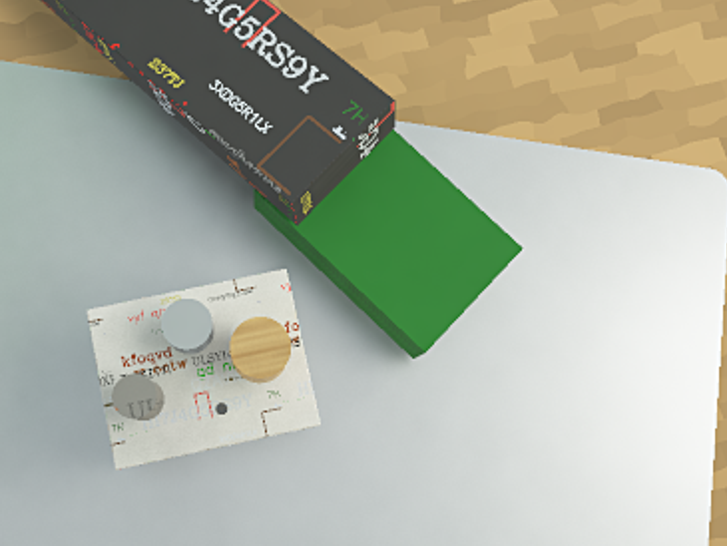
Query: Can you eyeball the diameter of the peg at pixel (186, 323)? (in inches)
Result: Roughly 0.8 inches.
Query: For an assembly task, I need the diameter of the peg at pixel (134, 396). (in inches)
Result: Roughly 0.7 inches.
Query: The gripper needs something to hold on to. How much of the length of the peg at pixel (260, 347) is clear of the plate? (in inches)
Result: Roughly 1.3 inches.
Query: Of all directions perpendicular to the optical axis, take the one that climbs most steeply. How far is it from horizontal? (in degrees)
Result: Roughly 12°.
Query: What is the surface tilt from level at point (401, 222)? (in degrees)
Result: Roughly 0°.
